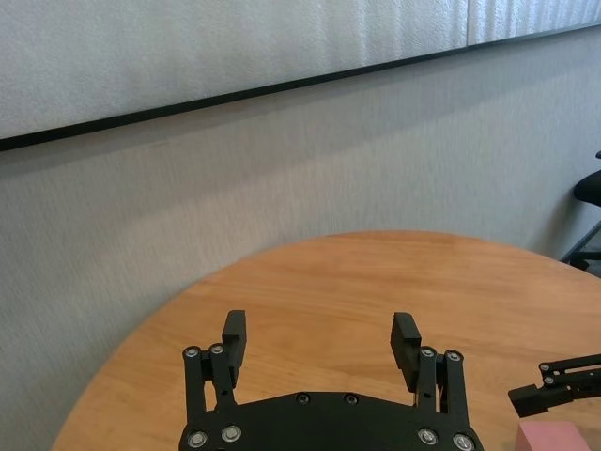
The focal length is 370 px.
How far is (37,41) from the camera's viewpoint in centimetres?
34.5

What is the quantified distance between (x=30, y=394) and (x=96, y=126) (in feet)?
1.116

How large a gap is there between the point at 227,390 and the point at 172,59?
41.2cm

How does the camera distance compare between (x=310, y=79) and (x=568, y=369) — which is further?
(x=310, y=79)

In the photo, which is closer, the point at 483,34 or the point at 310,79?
the point at 310,79

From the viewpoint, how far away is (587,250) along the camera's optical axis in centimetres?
173.4

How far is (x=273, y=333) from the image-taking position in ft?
1.383

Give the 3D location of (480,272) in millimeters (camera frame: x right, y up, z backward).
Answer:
(235, -54, -467)

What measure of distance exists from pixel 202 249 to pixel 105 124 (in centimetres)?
21.7

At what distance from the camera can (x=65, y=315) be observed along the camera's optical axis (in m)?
0.453

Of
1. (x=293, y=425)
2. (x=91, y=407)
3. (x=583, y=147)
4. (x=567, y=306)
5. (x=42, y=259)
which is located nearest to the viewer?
(x=293, y=425)

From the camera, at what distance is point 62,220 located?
1.391ft

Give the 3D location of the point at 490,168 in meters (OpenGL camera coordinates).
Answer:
(0.548, 0.171, -1.032)

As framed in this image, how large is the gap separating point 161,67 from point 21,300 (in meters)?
0.314

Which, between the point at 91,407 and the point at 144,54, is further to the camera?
the point at 144,54

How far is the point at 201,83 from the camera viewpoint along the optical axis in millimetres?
457

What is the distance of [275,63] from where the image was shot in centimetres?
51.2

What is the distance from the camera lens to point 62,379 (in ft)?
1.544

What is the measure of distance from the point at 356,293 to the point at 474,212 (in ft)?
2.403

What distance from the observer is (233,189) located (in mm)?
550

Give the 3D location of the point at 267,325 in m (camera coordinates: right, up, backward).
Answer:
(-0.034, -0.114, -0.436)

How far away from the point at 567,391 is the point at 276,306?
0.307 metres

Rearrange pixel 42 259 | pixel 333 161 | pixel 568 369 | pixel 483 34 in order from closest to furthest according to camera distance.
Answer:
pixel 568 369 < pixel 42 259 < pixel 333 161 < pixel 483 34
